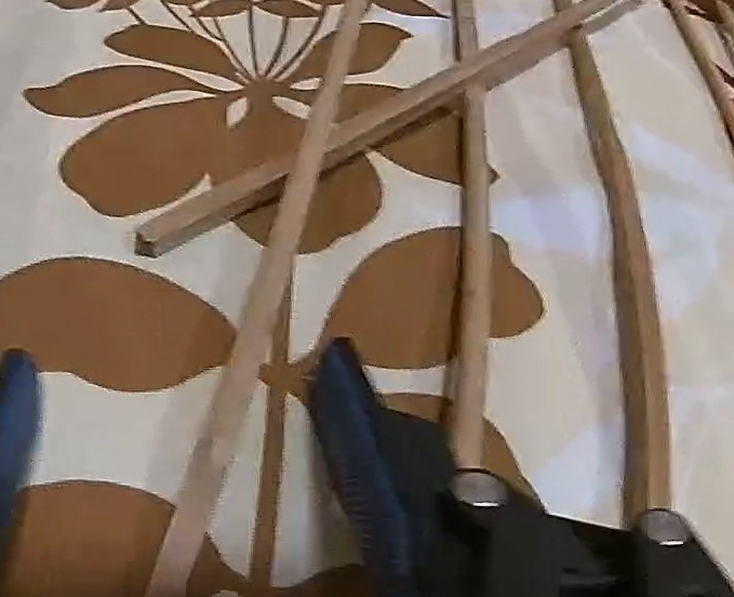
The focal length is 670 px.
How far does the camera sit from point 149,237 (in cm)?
14.0

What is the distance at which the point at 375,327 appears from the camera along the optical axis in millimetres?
141

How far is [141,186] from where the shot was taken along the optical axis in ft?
0.500

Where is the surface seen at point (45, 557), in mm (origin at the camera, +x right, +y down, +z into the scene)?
(-53, 48, 101)

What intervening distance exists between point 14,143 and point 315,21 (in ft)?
0.353

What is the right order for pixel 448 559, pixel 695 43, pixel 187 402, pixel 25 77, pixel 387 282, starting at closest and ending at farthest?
pixel 448 559 → pixel 187 402 → pixel 387 282 → pixel 25 77 → pixel 695 43

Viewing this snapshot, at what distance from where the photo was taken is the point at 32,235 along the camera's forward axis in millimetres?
138

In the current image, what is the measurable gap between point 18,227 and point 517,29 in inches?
7.11

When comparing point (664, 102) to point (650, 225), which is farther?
point (664, 102)

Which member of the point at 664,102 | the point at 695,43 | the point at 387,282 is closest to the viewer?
the point at 387,282

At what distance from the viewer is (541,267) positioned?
159mm

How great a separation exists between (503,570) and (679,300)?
0.112m

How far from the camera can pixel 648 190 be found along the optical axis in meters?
0.183

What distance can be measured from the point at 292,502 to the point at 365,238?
2.51 inches

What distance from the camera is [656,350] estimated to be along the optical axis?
147 millimetres

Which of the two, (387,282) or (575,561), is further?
(387,282)

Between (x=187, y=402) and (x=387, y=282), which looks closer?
(x=187, y=402)

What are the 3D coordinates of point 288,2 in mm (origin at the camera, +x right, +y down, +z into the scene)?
(-24, -101, 212)

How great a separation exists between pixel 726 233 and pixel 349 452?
0.141 metres

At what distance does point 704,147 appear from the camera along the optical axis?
201 mm

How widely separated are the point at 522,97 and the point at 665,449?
4.54 inches

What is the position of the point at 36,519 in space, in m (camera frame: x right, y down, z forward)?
(-0.056, 0.042, 0.104)

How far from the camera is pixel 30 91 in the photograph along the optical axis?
16.6 centimetres
